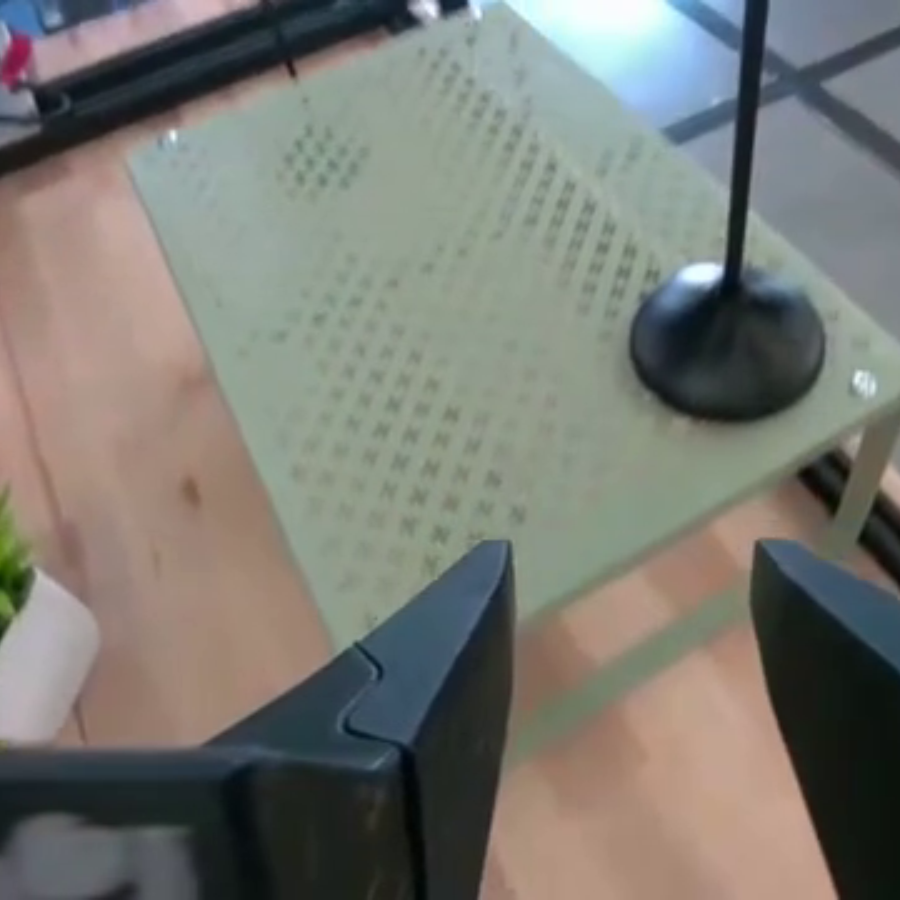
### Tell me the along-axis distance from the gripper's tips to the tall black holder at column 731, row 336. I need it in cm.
The tall black holder at column 731, row 336: 16.9 cm.

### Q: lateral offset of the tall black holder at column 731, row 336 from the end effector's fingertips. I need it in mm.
40 mm right.

